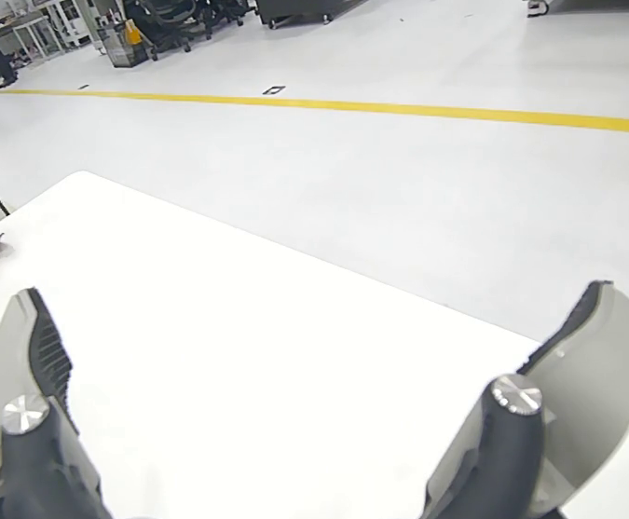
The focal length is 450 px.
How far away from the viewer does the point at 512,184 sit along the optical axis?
1446 millimetres

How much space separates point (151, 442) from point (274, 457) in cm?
10.9

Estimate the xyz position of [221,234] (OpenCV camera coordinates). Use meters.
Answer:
(-0.116, -0.033, 0.546)

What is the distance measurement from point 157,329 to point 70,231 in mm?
315

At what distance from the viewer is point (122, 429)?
1.206 feet

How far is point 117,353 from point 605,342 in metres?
0.442

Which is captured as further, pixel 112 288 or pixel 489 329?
pixel 112 288

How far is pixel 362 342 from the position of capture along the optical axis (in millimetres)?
371

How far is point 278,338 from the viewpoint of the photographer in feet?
1.303

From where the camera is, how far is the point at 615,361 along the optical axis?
0.259 ft

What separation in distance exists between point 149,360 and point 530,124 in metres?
1.735

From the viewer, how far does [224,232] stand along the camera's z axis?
0.546 metres

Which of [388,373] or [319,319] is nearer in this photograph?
[388,373]

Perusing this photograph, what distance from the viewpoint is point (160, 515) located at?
0.304 m

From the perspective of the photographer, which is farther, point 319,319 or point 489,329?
point 319,319

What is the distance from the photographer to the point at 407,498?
27.5 centimetres

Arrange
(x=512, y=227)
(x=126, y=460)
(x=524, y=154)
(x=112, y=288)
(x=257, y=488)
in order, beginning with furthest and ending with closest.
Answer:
1. (x=524, y=154)
2. (x=512, y=227)
3. (x=112, y=288)
4. (x=126, y=460)
5. (x=257, y=488)

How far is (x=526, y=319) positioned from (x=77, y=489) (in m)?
1.142

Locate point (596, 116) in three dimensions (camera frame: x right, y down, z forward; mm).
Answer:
(1043, -533, 1615)

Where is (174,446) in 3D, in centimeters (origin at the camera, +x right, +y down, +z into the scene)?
(-11.0, 14.7, 34.3)

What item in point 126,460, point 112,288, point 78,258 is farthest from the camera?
point 78,258

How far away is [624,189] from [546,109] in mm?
558

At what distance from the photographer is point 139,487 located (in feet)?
1.064
